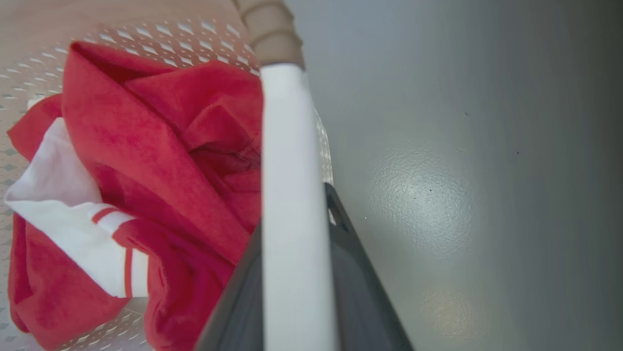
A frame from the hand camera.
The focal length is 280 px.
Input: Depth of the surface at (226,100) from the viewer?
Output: About 152 millimetres.
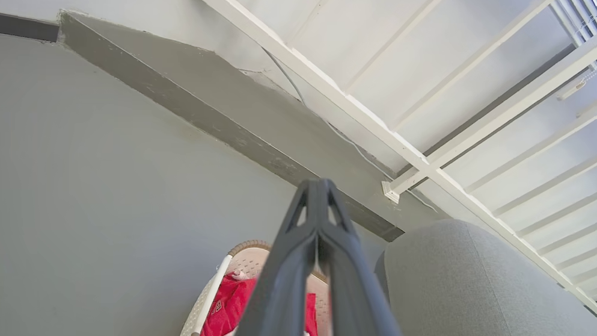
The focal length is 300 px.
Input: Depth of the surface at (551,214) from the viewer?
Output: About 1063 millimetres.
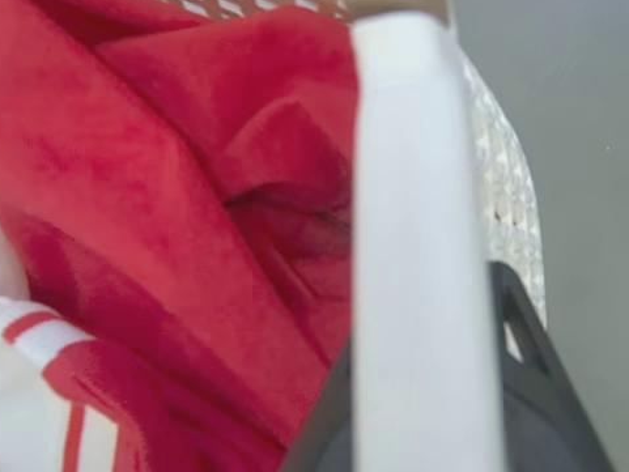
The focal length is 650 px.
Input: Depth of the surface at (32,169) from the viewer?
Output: About 164 millimetres.
